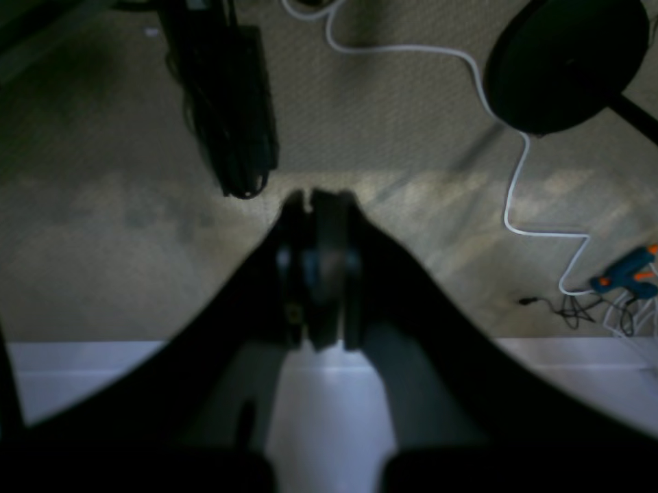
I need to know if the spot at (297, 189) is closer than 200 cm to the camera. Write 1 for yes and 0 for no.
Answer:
1
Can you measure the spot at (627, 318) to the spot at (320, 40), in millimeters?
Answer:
about 1156 mm
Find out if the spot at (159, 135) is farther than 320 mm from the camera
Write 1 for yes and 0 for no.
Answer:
1
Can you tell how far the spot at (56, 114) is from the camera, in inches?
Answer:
about 22.0 in
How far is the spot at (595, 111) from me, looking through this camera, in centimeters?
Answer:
about 58.5 cm
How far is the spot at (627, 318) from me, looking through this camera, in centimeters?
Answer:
about 107.5 cm
